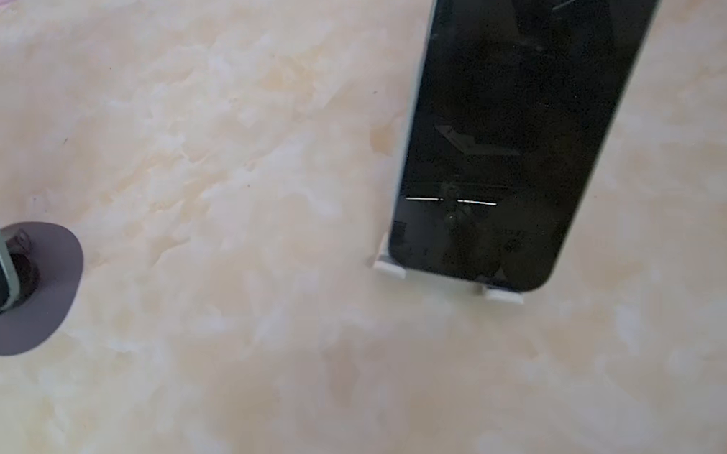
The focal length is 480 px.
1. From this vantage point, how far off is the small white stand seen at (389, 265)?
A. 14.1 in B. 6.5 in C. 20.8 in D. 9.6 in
D. 9.6 in
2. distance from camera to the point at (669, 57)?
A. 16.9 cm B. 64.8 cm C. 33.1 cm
C. 33.1 cm
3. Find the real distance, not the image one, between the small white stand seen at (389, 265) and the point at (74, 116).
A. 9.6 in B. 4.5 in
A. 9.6 in
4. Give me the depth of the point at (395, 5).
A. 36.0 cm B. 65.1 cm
A. 36.0 cm
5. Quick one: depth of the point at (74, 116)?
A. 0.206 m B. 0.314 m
B. 0.314 m
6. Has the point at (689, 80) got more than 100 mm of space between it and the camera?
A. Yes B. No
A. Yes
